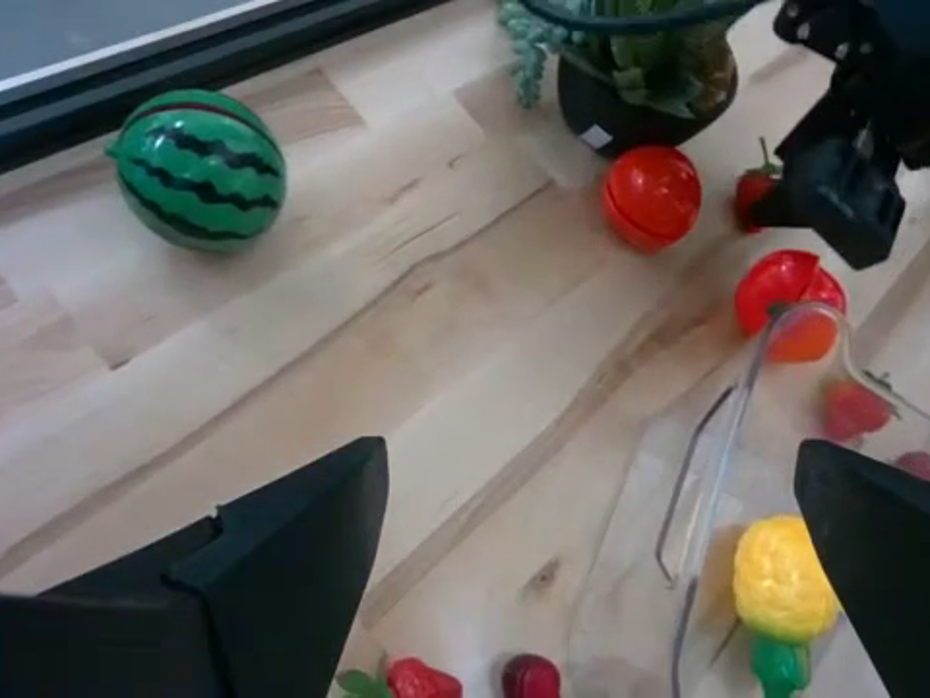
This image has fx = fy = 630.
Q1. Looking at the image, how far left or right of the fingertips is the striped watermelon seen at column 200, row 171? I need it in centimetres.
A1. For the striped watermelon seen at column 200, row 171: 13.6 cm left.

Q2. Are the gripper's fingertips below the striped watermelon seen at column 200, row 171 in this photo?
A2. Yes.

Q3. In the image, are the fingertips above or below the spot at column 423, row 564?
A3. The fingertips appear above the spot at column 423, row 564 in the image.

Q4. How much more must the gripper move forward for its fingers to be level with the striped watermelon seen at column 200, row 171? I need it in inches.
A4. The striped watermelon seen at column 200, row 171 is 5.6 in ahead.

